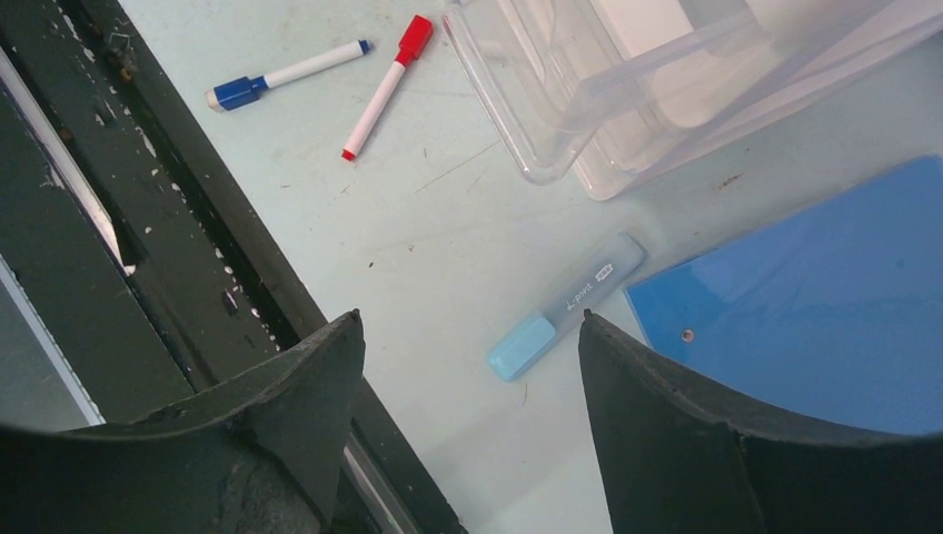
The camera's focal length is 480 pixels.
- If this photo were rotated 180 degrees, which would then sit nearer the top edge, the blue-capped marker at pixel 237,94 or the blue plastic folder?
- the blue plastic folder
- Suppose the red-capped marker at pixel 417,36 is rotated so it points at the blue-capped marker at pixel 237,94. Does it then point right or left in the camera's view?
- left
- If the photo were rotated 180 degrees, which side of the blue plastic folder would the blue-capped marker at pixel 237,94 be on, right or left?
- right
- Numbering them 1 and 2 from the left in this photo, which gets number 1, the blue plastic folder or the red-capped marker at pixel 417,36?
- the red-capped marker
